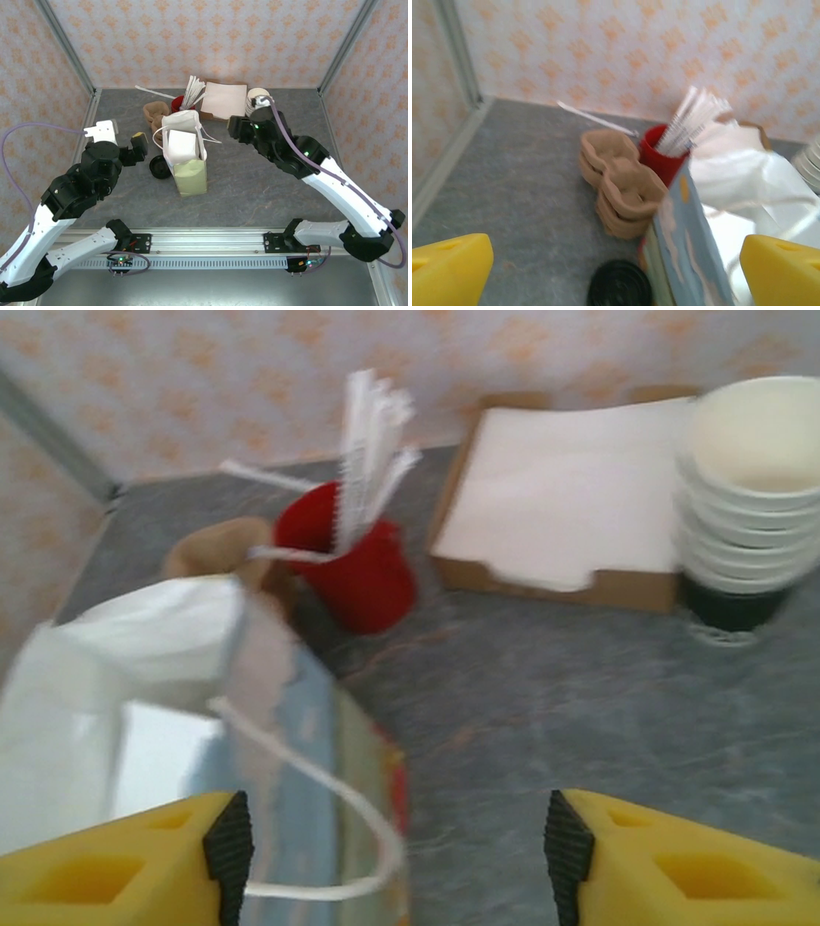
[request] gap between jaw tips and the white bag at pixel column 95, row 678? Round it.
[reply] 28 centimeters.
